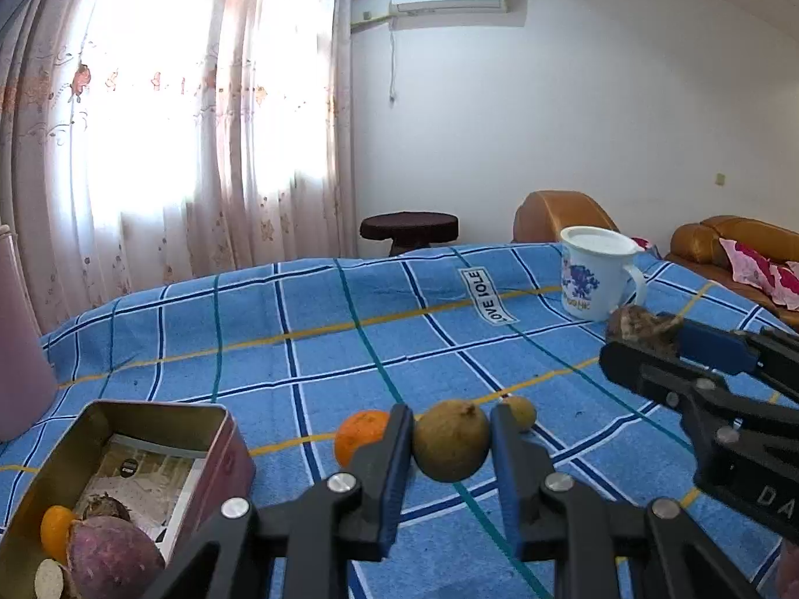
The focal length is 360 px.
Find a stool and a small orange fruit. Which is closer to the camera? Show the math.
Stool: at (414, 231), depth ≈ 198.9 cm
Small orange fruit: at (365, 427), depth ≈ 19.5 cm
Depths: 19.5 < 198.9
Closer: small orange fruit
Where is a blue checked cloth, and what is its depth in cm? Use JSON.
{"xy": [268, 343], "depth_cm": 33.5}
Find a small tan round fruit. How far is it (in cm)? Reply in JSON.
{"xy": [453, 432], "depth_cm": 10.7}
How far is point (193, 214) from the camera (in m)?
1.06
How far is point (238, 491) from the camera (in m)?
0.16
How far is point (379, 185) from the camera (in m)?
2.40
